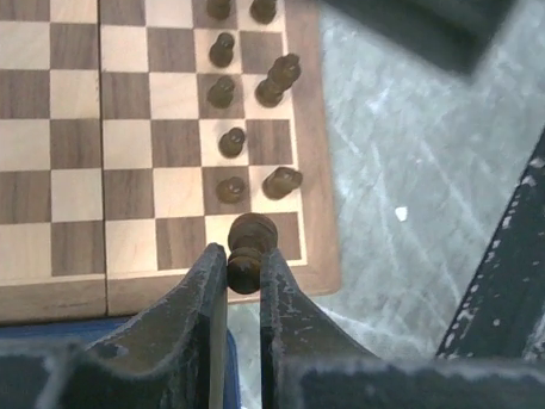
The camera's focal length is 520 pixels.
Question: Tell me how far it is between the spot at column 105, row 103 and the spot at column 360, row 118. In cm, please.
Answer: 18 cm

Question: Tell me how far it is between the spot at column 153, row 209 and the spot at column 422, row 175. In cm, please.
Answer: 20 cm

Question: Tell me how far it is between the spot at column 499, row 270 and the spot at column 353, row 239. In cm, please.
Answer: 12 cm

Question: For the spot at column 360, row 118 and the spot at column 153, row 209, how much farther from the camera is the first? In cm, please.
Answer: 7 cm

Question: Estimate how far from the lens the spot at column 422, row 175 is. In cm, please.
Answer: 39 cm

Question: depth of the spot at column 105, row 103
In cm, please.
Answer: 31 cm

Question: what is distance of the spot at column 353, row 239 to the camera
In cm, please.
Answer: 37 cm

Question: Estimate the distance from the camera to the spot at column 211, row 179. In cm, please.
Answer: 32 cm

